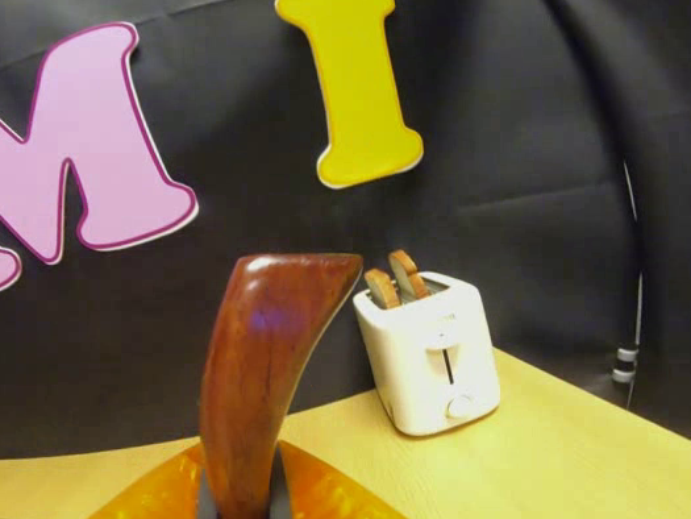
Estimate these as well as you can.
### How far is it from the wooden spoon at pixel (259, 393) over to the white toaster at pixel (431, 353)?
around 35.3cm

### For the log: distance between pixel (224, 140) and pixel (521, 183)?
around 41.7cm

### Along the viewing direction, how far away is the white toaster at pixel (431, 353)?
around 41.7cm

### Out of the wooden spoon at pixel (259, 393) and pixel (521, 183), which one is the farther away?
pixel (521, 183)

### I need to know which is nearer the camera, pixel (36, 148) or pixel (300, 9).
pixel (36, 148)

### What's the z-distance of pixel (166, 187) from the camera?
around 45.7cm

### Pixel (300, 9) to pixel (194, 220), how far?
around 34.0cm

